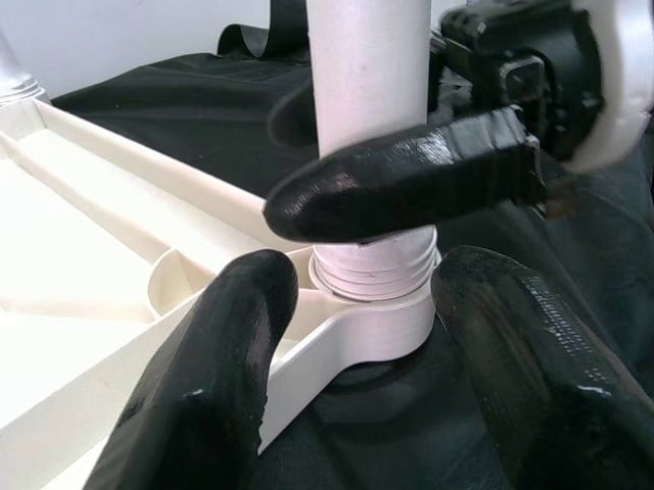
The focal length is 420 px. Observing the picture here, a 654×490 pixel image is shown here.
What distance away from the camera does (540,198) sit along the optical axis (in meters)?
0.101

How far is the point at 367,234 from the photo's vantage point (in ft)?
0.324

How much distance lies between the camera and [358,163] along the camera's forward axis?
9.5cm

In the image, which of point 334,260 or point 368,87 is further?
point 334,260

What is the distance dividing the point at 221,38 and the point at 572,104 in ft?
1.948

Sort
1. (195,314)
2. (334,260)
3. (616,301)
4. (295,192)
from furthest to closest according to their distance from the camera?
(616,301) → (334,260) → (295,192) → (195,314)

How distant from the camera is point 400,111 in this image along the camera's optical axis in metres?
0.110

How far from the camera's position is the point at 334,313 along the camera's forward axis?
0.512 ft

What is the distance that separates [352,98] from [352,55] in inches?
0.41

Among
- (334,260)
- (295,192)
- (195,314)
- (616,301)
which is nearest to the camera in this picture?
(195,314)

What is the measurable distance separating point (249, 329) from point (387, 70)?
7.4cm

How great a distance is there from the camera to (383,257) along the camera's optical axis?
141 mm

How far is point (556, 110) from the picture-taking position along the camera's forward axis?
10.8 cm

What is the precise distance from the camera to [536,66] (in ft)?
0.343

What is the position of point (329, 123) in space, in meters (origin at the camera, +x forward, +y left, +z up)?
(0.115, 0.000, 0.034)

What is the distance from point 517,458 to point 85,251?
0.824 ft

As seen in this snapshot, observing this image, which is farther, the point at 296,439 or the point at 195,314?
the point at 296,439

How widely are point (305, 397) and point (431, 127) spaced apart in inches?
4.39

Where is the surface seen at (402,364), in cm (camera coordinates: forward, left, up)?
(17.7, -3.2, -5.1)

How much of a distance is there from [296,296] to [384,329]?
56 mm

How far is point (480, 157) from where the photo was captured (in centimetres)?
9.4

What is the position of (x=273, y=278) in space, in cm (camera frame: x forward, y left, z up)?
(9.4, 1.2, -0.8)

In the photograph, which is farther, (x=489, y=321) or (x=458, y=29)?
(x=458, y=29)
